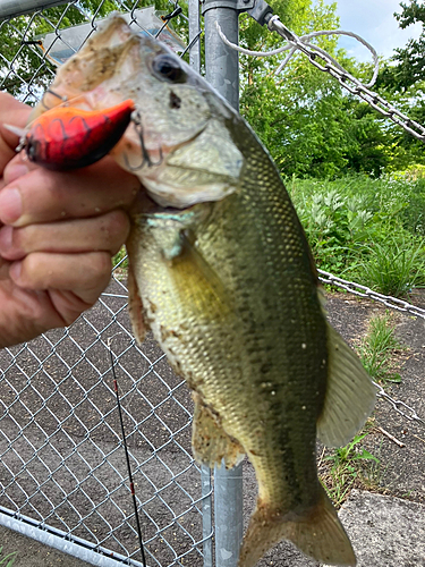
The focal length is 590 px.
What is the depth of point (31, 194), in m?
0.299
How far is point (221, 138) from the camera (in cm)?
30.0
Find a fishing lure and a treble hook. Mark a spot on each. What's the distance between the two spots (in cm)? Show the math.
Fishing lure: pixel (75, 135), depth ≈ 26.7 cm
Treble hook: pixel (143, 147), depth ≈ 29.1 cm
Difference in the image plane ≈ 2.8 cm
Depth difference = 29.1 - 26.7 = 2.4 cm
Total distance = sqrt(difference in the image plane^2 + depth difference^2) = sqrt(2.8^2 + 2.4^2) = 3.7 cm
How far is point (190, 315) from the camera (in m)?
0.308
